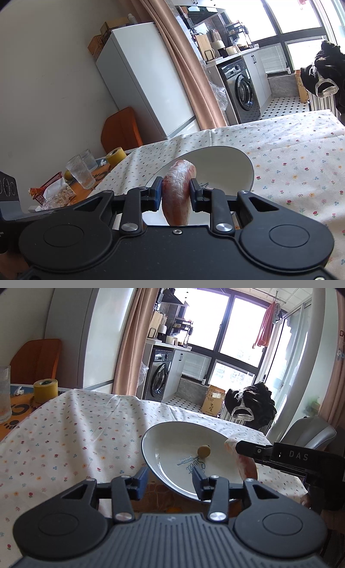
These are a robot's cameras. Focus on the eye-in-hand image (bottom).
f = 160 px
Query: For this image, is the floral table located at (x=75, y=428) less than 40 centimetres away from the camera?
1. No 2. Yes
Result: 2.
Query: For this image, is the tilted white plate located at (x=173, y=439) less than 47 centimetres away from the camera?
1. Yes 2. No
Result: 1.
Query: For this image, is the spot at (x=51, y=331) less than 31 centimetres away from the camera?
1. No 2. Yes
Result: 1.
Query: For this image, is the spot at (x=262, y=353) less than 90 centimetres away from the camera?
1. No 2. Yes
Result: 1.
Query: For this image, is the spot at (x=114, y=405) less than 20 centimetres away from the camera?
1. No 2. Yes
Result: 1.
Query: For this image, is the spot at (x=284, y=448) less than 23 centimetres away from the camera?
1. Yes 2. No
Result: 1.
